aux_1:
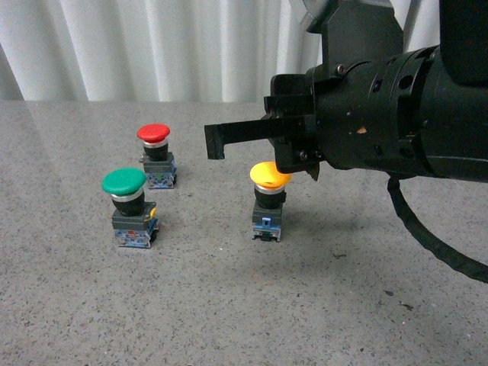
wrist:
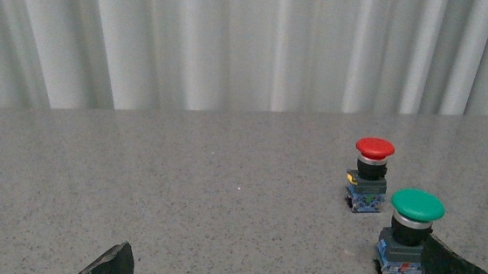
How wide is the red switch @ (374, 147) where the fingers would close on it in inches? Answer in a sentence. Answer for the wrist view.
To grasp the red switch @ (374, 147), the gripper must open about 1.5 inches.
